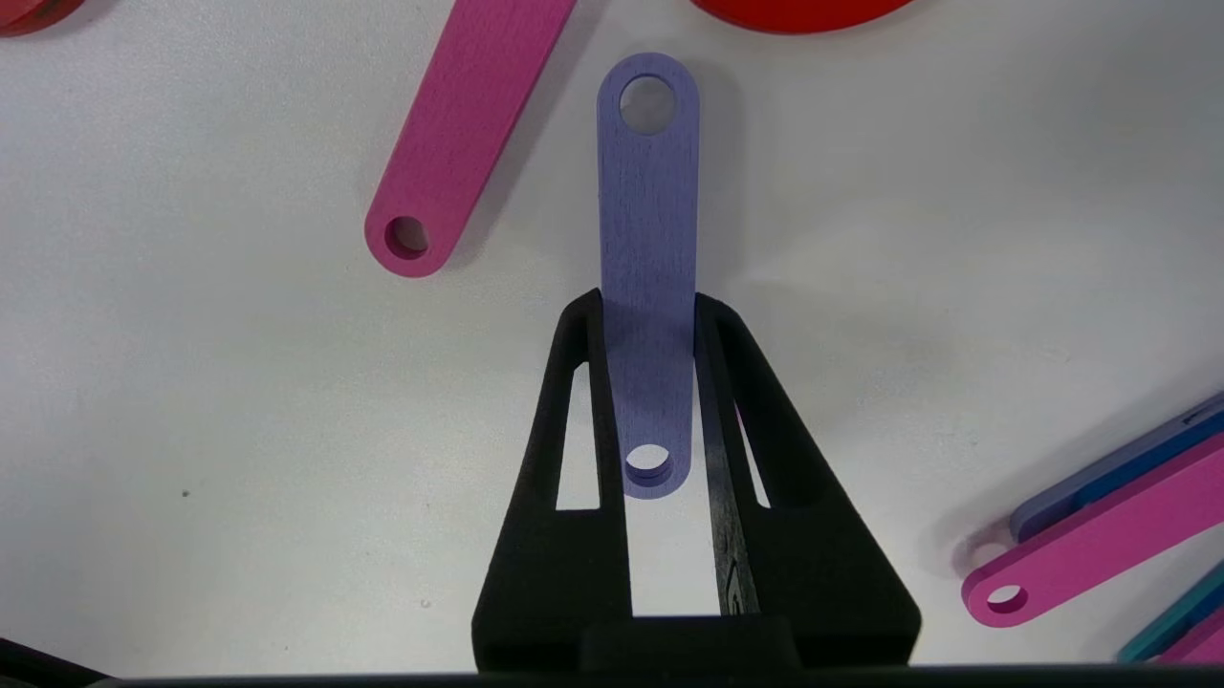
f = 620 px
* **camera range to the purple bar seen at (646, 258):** 0.11 m
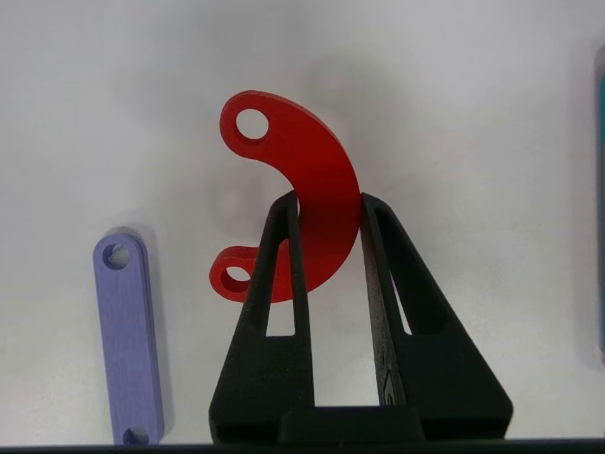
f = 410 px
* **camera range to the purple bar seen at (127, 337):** 0.16 m
